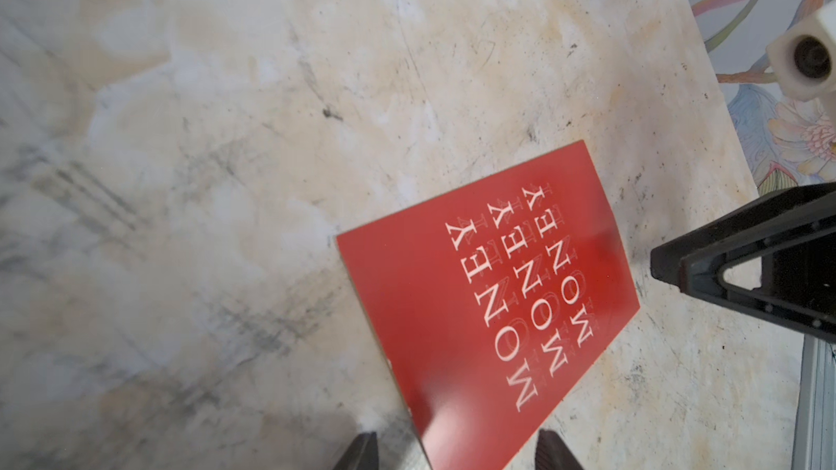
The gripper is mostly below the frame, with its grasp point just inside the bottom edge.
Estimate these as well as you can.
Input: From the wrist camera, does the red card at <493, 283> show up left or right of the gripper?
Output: right
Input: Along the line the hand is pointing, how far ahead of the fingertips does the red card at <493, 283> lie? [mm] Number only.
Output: 54
